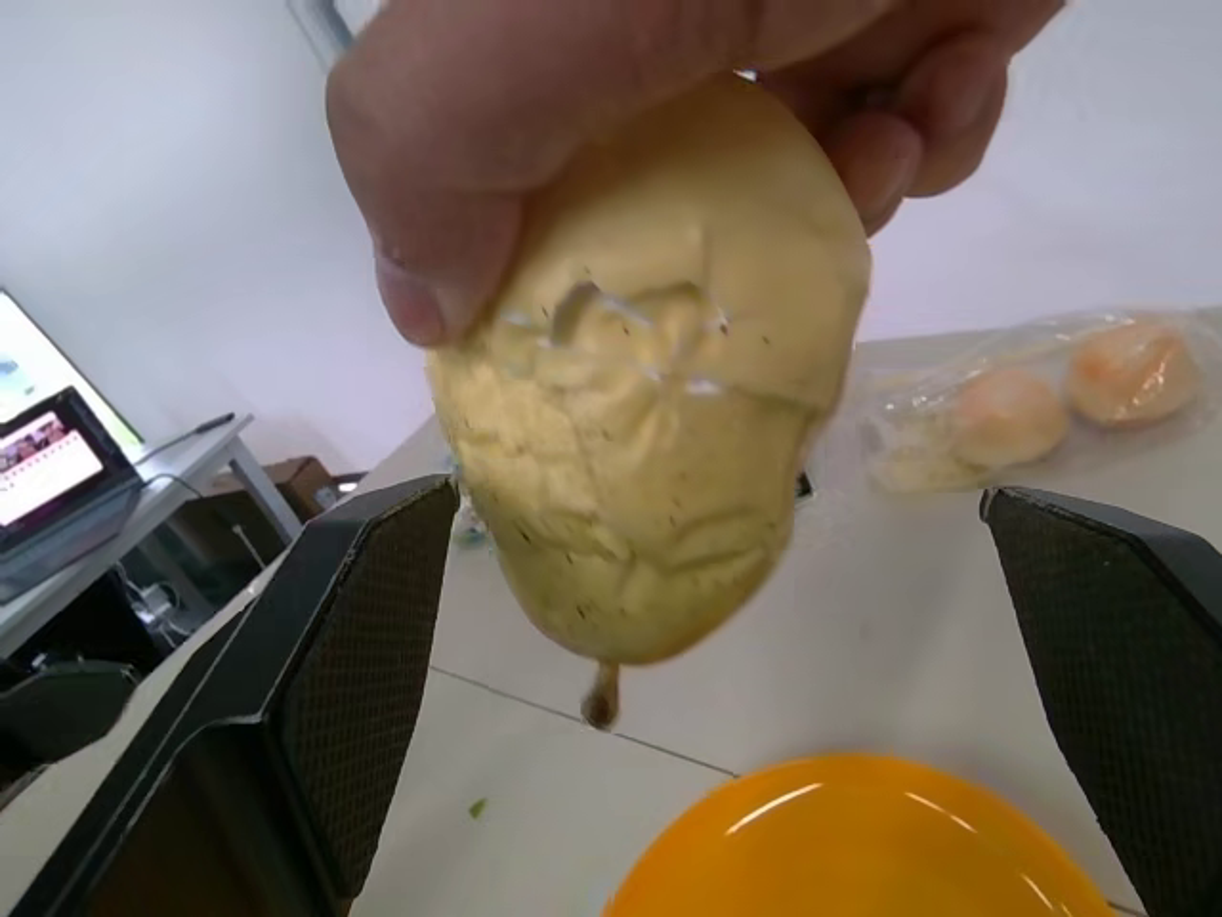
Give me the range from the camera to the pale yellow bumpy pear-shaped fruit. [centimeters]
8.3 cm

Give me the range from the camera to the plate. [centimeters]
30.2 cm

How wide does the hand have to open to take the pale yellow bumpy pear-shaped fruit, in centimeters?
6.0 cm

